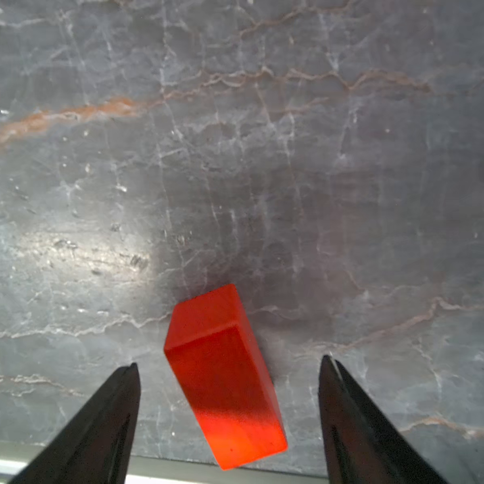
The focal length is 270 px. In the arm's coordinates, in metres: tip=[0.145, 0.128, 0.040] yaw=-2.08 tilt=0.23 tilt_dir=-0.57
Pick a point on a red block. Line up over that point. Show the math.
Red block: pixel (224, 377)
Going straight down, the gripper lands at: (222, 382)
Error right in the picture ≈ 0.000 m
Error up in the picture ≈ 0.002 m
Picture right, in the arm's axes = (cos(yaw), sin(yaw)) = (cos(-2.08), sin(-2.08)) = (-0.487, -0.873)
Picture up, in the arm's axes = (-sin(yaw), cos(yaw)) = (0.873, -0.487)
Move = error right · picture right + error up · picture up = 0.000 · (-0.487, -0.873) + 0.002 · (0.873, -0.487) = (0.002, -0.001) m
Goal = tip + move = (0.145, 0.128) + (0.002, -0.001) = (0.147, 0.127) m
Distance to move = √(0.002² + (-0.001)²) = 0.002 m
Lined up before moving (within 0.02 m)? 0.002 < 0.02, so yes
